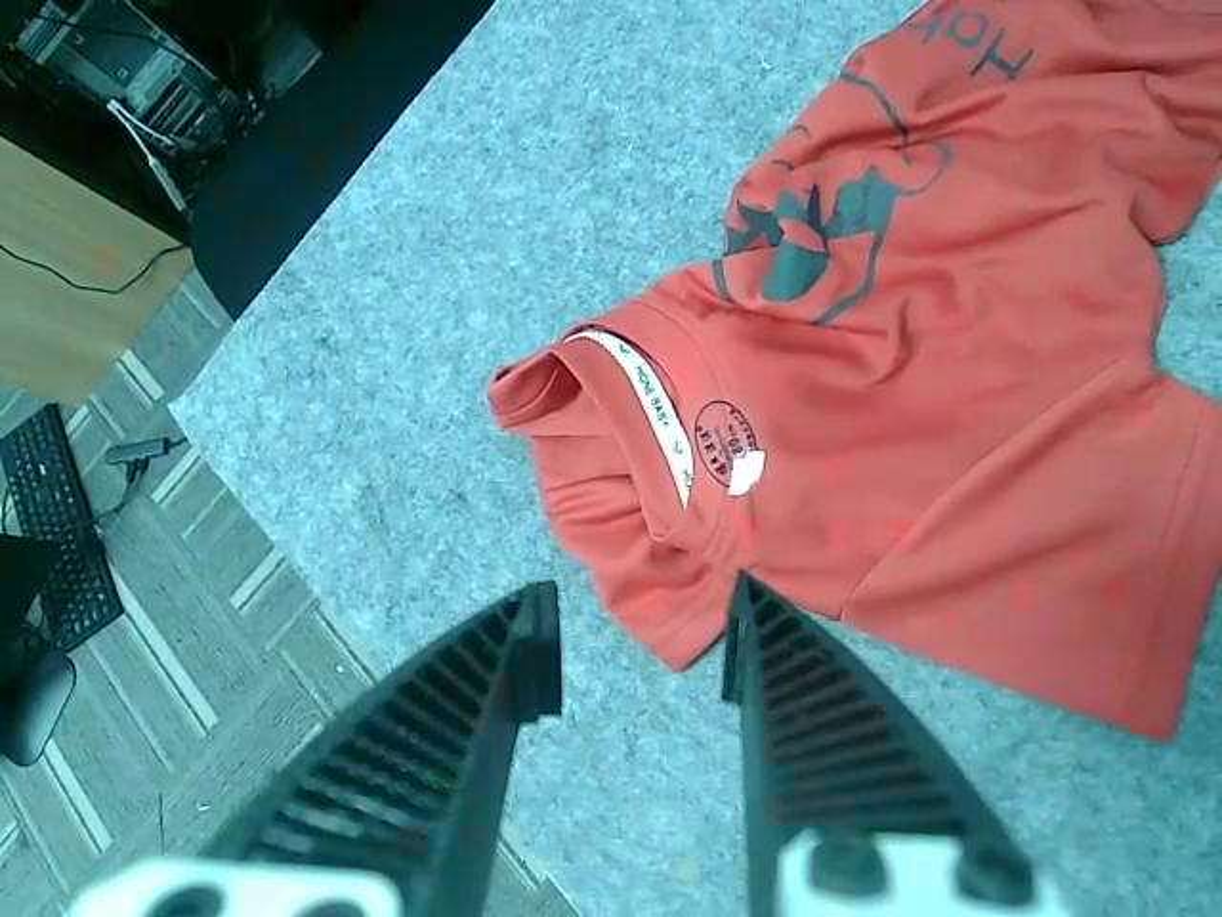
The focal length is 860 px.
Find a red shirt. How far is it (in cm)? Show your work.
Location: (955, 383)
Edge pixels: (505, 369), (1159, 369)
Size in pixels = 1159 - 505 = 654 px
Physical size ≈ 22.4 cm
Depth = focal length · physical size / size in pixels = 860 · 22.4 / 654 = 29.5 cm
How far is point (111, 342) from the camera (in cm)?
135.7
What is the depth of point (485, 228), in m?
0.388
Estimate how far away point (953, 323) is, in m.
0.300
